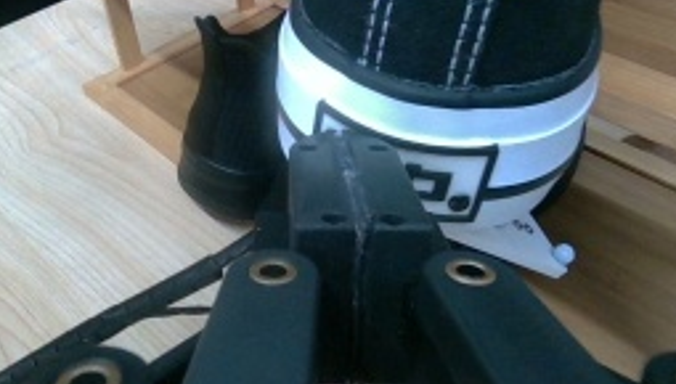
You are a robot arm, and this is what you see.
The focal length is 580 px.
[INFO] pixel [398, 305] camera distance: 8.4 cm.
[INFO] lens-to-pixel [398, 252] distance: 8.1 cm.
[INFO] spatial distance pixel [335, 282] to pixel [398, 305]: 1.0 cm.
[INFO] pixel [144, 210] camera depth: 38.2 cm.
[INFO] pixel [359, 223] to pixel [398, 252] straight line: 0.7 cm.
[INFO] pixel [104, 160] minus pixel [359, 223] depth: 33.2 cm.
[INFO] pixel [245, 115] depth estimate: 31.9 cm.
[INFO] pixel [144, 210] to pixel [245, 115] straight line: 11.6 cm.
